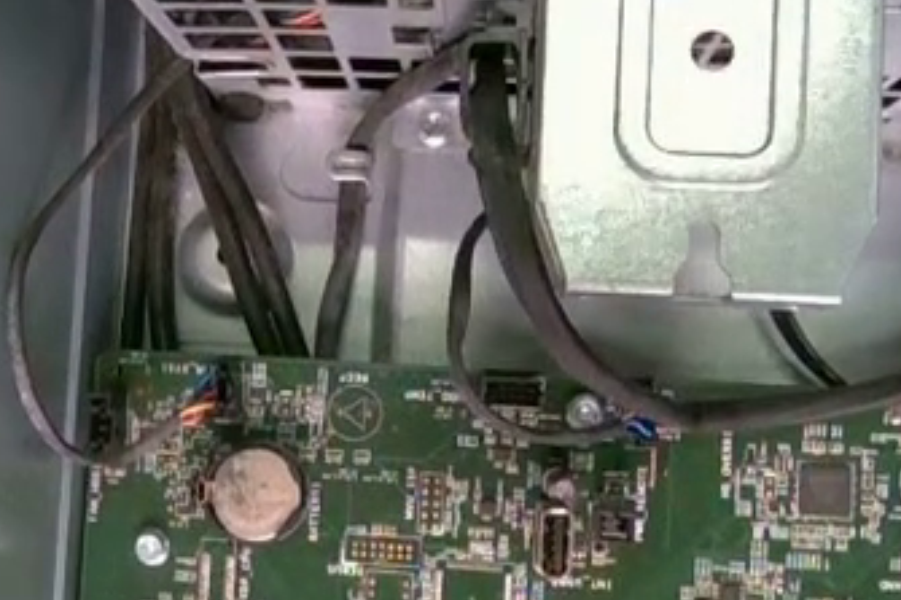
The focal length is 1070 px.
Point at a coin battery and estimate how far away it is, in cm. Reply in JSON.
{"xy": [251, 488], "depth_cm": 23.1}
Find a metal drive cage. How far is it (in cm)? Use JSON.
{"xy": [711, 41], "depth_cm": 15.4}
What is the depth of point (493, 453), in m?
0.234
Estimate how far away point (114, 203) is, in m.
0.253
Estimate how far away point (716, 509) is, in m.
0.229
